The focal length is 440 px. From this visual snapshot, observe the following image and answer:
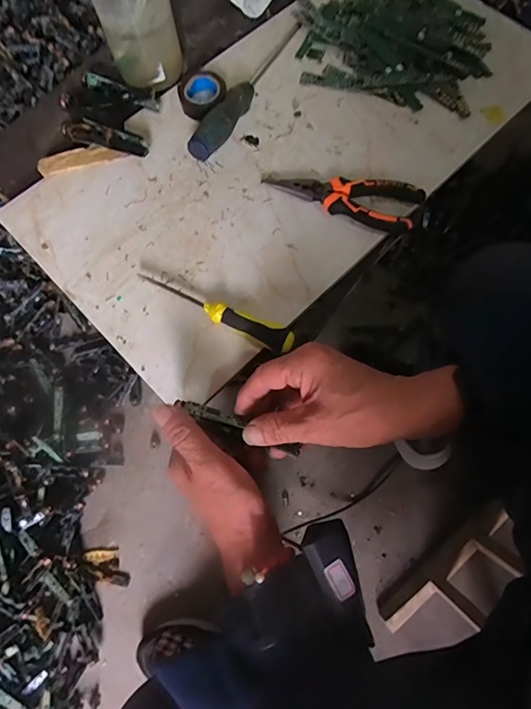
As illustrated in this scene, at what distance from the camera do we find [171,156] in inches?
18.38

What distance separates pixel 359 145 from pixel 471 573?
2.136ft

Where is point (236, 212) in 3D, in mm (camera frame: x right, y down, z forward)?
(-29, -144, 448)

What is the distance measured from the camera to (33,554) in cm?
71.3

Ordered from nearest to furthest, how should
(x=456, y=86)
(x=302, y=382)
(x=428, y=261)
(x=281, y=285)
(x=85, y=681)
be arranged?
(x=302, y=382) → (x=281, y=285) → (x=456, y=86) → (x=85, y=681) → (x=428, y=261)

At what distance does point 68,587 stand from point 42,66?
3.542ft

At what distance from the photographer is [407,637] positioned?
0.693 metres

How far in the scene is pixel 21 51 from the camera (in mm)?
1025

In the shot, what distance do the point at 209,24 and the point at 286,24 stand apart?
9.6 cm

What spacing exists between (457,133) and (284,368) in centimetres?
35.7

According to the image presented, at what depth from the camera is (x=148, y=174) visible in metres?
0.461

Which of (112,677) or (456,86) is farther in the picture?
(112,677)

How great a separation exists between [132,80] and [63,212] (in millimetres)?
183

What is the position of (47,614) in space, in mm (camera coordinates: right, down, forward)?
(-336, 400, 697)

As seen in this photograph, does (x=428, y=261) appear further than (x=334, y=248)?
Yes

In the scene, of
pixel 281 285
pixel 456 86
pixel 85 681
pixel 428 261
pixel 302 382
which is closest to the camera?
pixel 302 382

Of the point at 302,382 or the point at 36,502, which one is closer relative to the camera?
the point at 302,382

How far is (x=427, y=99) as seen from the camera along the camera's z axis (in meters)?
0.481

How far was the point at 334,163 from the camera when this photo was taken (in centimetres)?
46.8

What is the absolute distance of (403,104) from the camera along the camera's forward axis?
1.592 ft

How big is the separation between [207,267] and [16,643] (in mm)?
649

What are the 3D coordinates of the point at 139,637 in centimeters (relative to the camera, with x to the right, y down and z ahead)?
(-20.1, 45.1, 71.9)

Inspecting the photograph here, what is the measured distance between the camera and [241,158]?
46.7 centimetres
